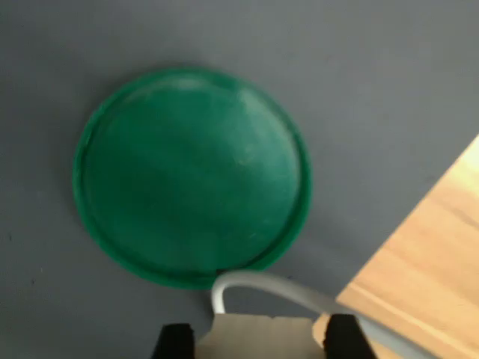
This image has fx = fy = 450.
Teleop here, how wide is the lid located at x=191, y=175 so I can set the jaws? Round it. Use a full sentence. The width of the lid located at x=191, y=175 is 0.09 m.
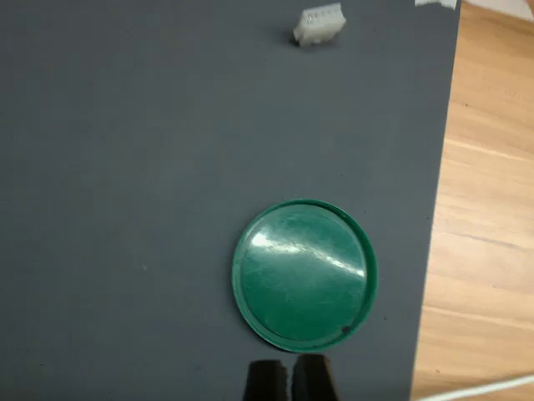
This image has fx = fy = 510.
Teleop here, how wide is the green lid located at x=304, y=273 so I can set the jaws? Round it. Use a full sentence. The width of the green lid located at x=304, y=273 is 0.09 m.
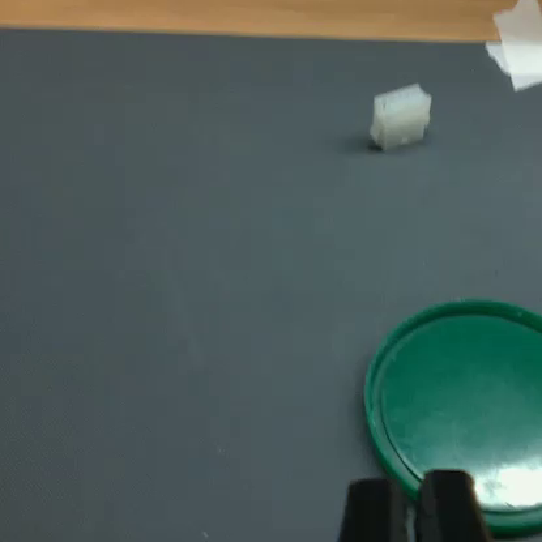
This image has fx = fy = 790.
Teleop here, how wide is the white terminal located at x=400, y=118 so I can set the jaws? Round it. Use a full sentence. The width of the white terminal located at x=400, y=118 is 0.03 m.
